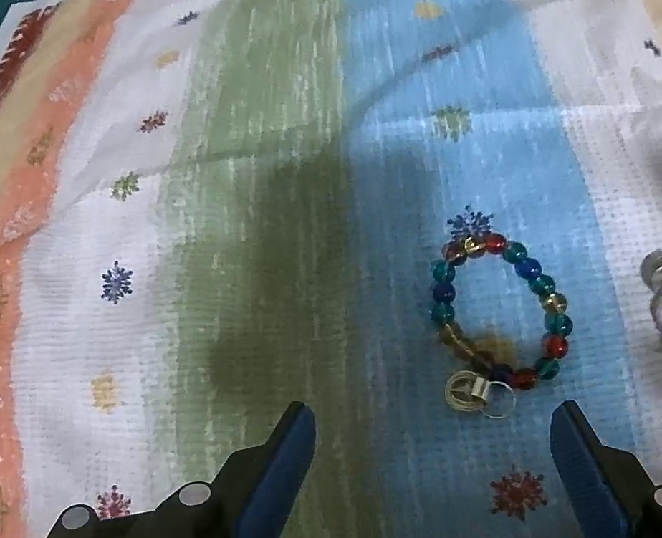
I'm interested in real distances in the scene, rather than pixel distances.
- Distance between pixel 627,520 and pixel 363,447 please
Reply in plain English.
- The distance from pixel 627,520 to pixel 363,447 is 115 millimetres.
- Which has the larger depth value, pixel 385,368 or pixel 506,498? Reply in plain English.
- Between pixel 506,498 and pixel 385,368, the one that lies farther from the camera is pixel 385,368.
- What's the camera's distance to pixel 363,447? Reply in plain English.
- Pixel 363,447 lies at roughly 161 millimetres from the camera.
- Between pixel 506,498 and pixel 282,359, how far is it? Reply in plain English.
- The segment joining pixel 282,359 and pixel 506,498 has a length of 107 millimetres.
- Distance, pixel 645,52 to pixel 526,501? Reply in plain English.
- Pixel 645,52 and pixel 526,501 are 265 millimetres apart.
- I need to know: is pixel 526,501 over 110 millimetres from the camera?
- yes
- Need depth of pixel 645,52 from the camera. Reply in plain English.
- The distance from the camera to pixel 645,52 is 199 millimetres.
